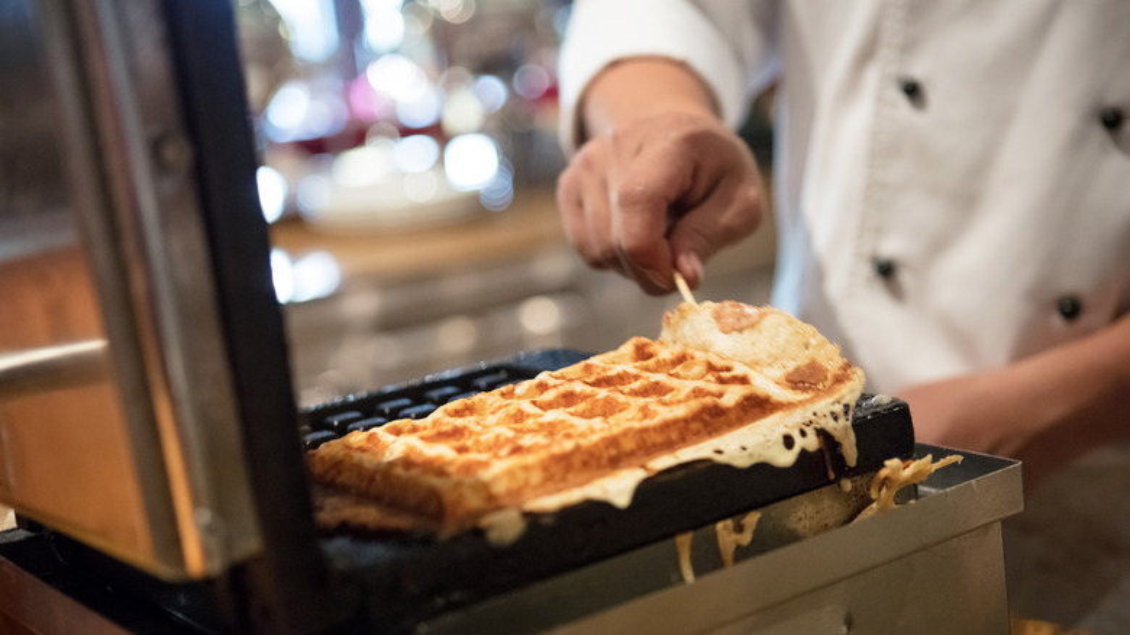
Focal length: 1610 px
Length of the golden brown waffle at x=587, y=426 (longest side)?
230 millimetres

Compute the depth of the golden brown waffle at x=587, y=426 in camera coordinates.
663 millimetres

